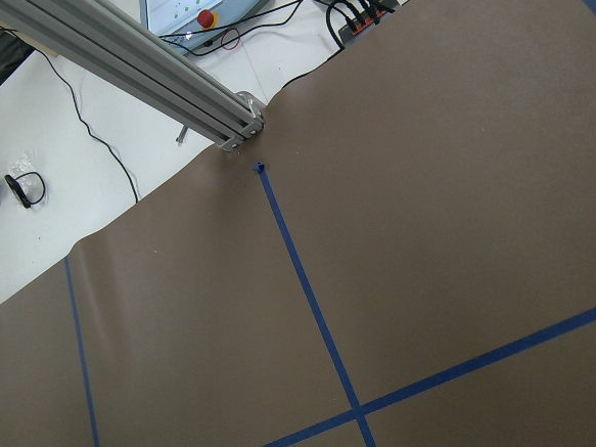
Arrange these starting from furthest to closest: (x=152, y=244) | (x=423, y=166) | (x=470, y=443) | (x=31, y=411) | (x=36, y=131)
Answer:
(x=36, y=131)
(x=31, y=411)
(x=152, y=244)
(x=423, y=166)
(x=470, y=443)

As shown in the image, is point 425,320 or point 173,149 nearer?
point 425,320

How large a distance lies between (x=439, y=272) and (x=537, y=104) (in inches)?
7.60

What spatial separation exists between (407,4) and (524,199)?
0.911ft

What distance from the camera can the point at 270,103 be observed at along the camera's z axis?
641 millimetres

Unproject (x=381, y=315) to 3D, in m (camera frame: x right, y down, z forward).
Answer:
(0.090, 0.099, 0.507)

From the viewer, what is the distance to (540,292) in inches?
17.30

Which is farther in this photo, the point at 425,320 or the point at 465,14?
the point at 465,14

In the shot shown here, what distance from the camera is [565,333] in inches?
16.65

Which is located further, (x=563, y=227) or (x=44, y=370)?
(x=44, y=370)

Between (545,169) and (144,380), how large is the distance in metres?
0.560

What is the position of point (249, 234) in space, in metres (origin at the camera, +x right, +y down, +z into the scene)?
(-0.063, 0.015, 0.615)

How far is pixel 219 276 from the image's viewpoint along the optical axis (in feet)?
2.052

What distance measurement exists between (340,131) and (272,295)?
217 millimetres

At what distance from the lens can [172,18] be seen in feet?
2.970

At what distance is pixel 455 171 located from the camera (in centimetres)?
50.2

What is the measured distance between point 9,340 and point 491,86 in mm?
860

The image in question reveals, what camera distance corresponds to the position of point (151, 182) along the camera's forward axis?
881mm

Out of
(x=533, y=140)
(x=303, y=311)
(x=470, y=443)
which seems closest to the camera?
(x=470, y=443)

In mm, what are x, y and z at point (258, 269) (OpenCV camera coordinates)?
(-51, 58, 597)

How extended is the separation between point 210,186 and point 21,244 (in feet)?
2.084

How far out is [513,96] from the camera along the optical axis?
1.602ft

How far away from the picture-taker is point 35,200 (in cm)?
105.5
